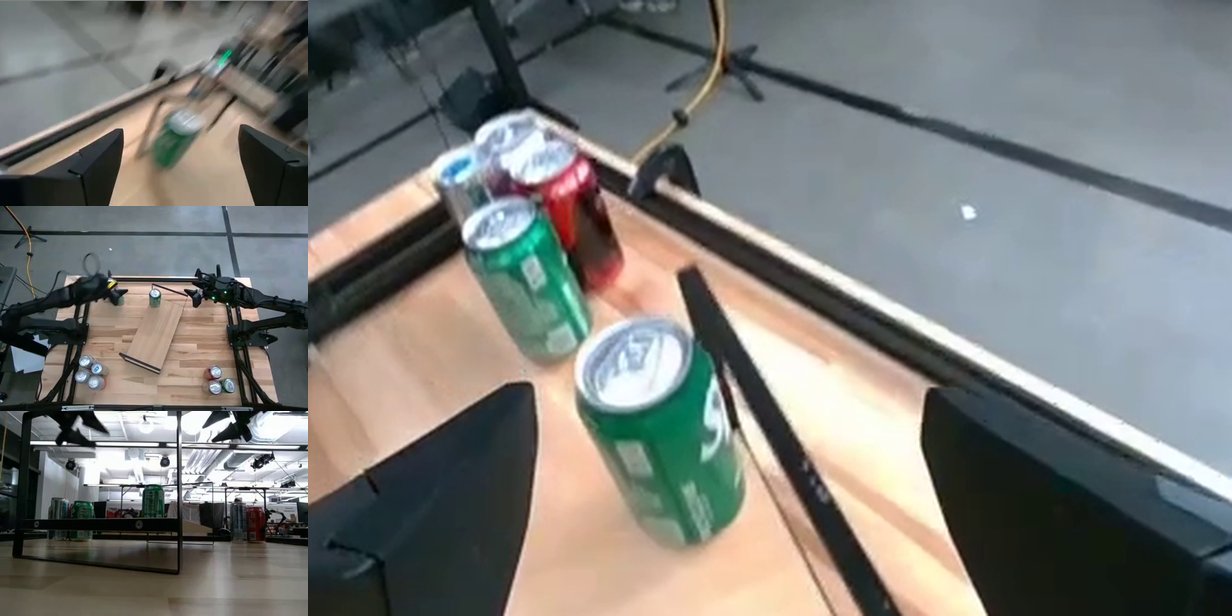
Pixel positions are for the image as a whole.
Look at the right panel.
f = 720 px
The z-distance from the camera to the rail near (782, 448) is 0.255m.
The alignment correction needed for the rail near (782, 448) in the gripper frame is 0.026m right and 0.086m down.
